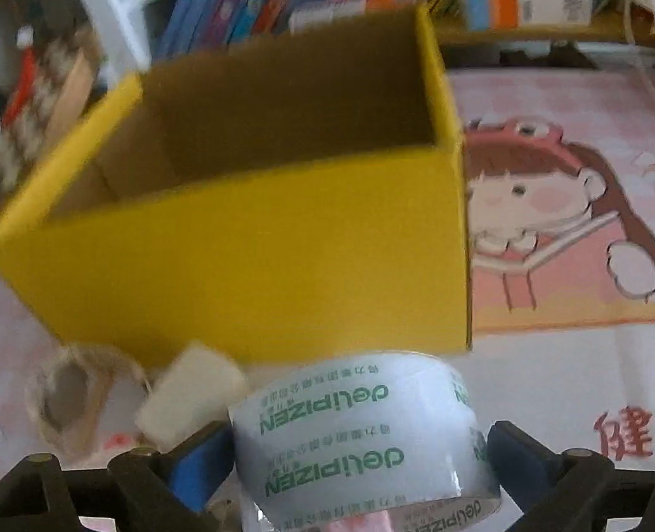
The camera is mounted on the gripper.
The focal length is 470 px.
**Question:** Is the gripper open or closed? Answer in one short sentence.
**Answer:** The gripper is open, with its jaws apart on either side of the roll.

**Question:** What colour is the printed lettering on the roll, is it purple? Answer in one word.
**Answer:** Green

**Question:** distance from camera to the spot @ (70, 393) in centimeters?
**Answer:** The spot @ (70, 393) sits about 24.4cm away.

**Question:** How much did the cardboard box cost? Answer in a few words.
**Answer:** Can't tell from the photo.

